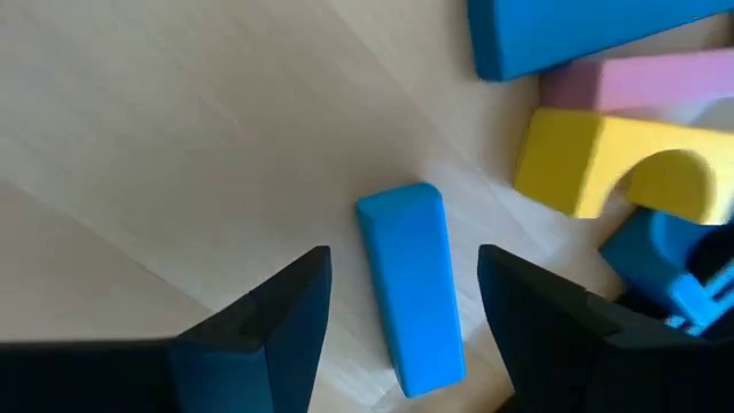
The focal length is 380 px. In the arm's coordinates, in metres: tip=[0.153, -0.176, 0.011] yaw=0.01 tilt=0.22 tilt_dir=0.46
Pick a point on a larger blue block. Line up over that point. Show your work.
Larger blue block: pixel (595, 28)
Spot straight below the gripper: (396, 260)
Gap right in the image ≈ 0.056 m
Gap up in the image ≈ 0.068 m
Image right, in the arm's axes = (cos(yaw), sin(yaw)) = (cos(0.01), sin(0.01)) = (1.000, 0.010)
Image up, in the arm's axes = (-sin(yaw), cos(yaw)) = (-0.010, 1.000)
Move = gap right × image right + gap up × image up = 0.056 × (1.000, 0.010) + 0.068 × (-0.010, 1.000) = (0.055, 0.069) m
Target = tip + move = (0.153, -0.176) + (0.055, 0.069) = (0.208, -0.107) m
Distance to move = √(0.055² + 0.069²) = 0.088 m
Lined up to begin with (within 0.02 m)? 0.088 ≥ 0.02, so no
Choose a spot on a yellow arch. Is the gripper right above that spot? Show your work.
Yellow arch: pixel (609, 172)
Spot straight below the gripper: (396, 260)
Gap right in the image ≈ 0.057 m
Gap up in the image ≈ 0.028 m
Image right, in the arm's axes = (cos(yaw), sin(yaw)) = (cos(0.01), sin(0.01)) = (1.000, 0.010)
Image up, in the arm's axes = (-sin(yaw), cos(yaw)) = (-0.010, 1.000)
Move = gap right × image right + gap up × image up = 0.057 × (1.000, 0.010) + 0.028 × (-0.010, 1.000) = (0.057, 0.029) m
Target = tip + move = (0.153, -0.176) + (0.057, 0.029) = (0.210, -0.147) m
Distance to move = √(0.057² + 0.029²) = 0.064 m
Lined up (within 0.02 m)? 0.064 ≥ 0.02, so no
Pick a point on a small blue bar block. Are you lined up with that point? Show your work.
Small blue bar block: pixel (413, 293)
Spot straight below the gripper: (396, 260)
Gap right in the image ≈ 0.006 m
Gap up in the image ≈ -0.012 m
Image right, in the arm's axes = (cos(yaw), sin(yaw)) = (cos(0.01), sin(0.01)) = (1.000, 0.010)
Image up, in the arm's axes = (-sin(yaw), cos(yaw)) = (-0.010, 1.000)
Move = gap right × image right + gap up × image up = 0.006 × (1.000, 0.010) + (-0.012) × (-0.010, 1.000) = (0.006, -0.012) m
Target = tip + move = (0.153, -0.176) + (0.006, -0.012) = (0.159, -0.188) m
Distance to move = √(0.006² + (-0.012)²) = 0.013 m
Lined up (within 0.02 m)? 0.013 < 0.02, so yes
